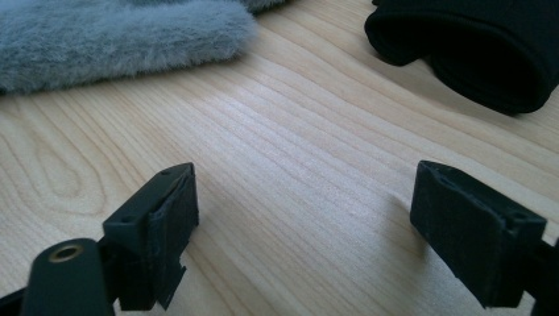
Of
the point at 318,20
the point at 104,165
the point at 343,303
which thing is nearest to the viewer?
the point at 343,303

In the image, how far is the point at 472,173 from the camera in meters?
0.11

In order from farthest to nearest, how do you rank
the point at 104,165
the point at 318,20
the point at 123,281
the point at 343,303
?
1. the point at 318,20
2. the point at 104,165
3. the point at 343,303
4. the point at 123,281

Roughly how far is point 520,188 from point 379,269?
0.214 ft

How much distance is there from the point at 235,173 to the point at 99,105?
7.3 centimetres

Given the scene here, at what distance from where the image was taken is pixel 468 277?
0.221 feet

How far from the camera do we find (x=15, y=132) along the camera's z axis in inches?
4.80

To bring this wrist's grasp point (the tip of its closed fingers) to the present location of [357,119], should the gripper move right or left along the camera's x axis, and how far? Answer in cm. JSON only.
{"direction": "right", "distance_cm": 2.5}

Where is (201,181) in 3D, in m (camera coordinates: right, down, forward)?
(-0.030, 0.009, 0.110)

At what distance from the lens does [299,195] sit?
0.11m

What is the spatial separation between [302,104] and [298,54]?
3.2 centimetres

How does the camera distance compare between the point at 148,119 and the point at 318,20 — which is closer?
the point at 148,119

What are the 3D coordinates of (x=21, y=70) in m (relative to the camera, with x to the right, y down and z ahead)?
(-0.108, -0.037, 0.120)

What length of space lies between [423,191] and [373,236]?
0.086 feet

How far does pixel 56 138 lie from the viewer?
0.12 m

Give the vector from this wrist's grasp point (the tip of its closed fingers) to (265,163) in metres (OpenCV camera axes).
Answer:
(-0.014, -0.004, 0.002)

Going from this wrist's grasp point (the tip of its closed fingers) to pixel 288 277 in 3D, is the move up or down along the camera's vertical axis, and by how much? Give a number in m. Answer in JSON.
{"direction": "down", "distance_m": 0.033}

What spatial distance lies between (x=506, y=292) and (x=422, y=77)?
104 mm

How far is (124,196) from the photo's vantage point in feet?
0.35

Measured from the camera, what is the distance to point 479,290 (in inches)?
2.52

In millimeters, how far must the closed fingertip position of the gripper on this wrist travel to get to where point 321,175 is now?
8

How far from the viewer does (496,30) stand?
4.21 inches

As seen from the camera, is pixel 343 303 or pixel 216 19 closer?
pixel 343 303

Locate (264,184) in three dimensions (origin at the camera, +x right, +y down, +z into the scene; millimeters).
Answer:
(-6, 10, 110)

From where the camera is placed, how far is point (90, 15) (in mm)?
121

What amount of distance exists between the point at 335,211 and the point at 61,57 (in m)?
0.13

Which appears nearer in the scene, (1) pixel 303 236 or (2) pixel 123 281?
(2) pixel 123 281
